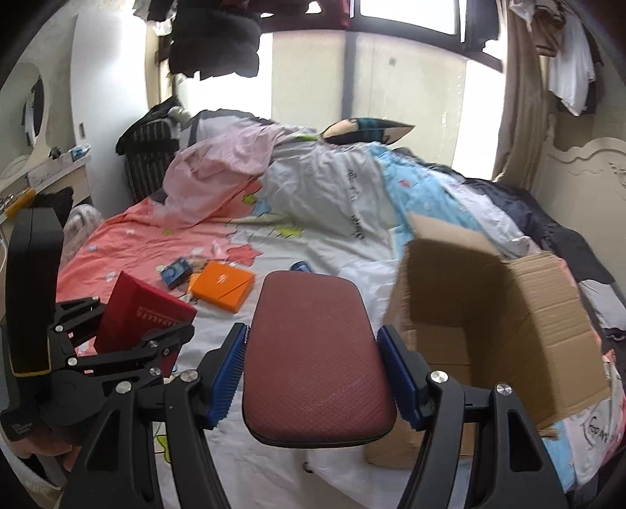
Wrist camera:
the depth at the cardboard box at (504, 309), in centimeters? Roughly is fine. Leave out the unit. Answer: 25
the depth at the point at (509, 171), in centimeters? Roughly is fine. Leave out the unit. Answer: 101
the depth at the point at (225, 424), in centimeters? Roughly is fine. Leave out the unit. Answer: 24
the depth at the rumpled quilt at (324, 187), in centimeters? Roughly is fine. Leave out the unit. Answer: 57
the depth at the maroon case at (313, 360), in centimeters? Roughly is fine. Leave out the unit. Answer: 10
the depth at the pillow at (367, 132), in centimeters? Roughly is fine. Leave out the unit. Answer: 82
